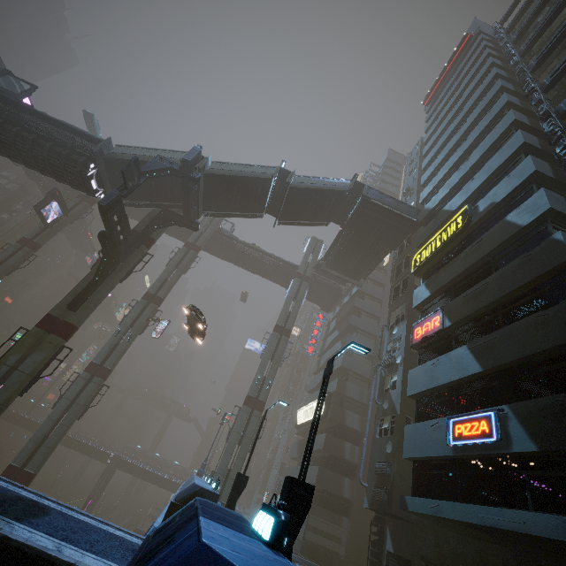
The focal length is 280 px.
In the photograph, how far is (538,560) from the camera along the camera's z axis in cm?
958

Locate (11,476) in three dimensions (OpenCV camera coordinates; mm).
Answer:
(-21162, 15086, 22094)

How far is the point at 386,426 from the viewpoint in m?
18.5

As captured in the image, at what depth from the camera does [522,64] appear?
2073 cm

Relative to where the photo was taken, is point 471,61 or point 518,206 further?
point 471,61

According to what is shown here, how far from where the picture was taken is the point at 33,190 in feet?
193

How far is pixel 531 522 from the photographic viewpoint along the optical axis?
7.64m

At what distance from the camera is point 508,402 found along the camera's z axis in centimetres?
1009

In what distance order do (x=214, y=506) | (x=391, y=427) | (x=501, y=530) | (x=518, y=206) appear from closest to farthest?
(x=214, y=506)
(x=501, y=530)
(x=518, y=206)
(x=391, y=427)

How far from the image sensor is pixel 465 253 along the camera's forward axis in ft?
51.7

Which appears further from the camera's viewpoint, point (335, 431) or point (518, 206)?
point (335, 431)

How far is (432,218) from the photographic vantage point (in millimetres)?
22750

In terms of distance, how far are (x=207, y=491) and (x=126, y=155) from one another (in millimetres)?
22556

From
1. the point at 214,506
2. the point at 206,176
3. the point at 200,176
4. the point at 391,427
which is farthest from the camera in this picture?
the point at 206,176

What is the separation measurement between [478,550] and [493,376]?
7.23 m

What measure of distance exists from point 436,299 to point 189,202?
20142 millimetres

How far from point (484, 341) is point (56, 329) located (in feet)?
79.7

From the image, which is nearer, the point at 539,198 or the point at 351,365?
the point at 539,198

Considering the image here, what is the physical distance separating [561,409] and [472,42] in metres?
41.0

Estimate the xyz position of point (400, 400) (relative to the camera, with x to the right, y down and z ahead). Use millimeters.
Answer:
(7602, 7602, 18359)

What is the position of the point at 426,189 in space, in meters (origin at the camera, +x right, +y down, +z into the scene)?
(13.01, -8.45, 25.62)

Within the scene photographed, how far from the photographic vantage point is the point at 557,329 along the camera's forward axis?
9.17 m

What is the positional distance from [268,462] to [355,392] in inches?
1512
